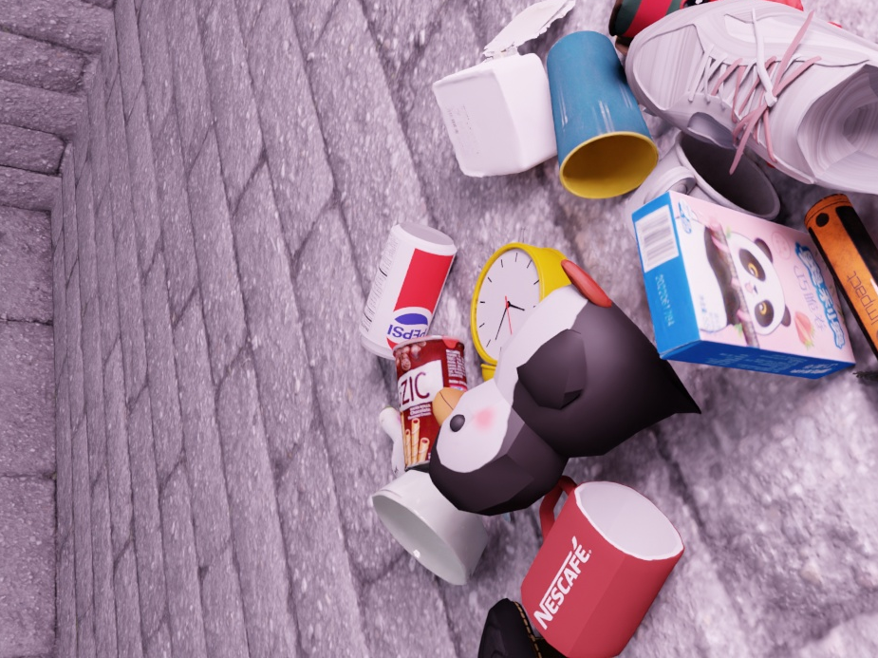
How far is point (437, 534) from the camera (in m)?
0.773
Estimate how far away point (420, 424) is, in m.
0.805
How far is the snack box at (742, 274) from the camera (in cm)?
50.7
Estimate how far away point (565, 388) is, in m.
0.554
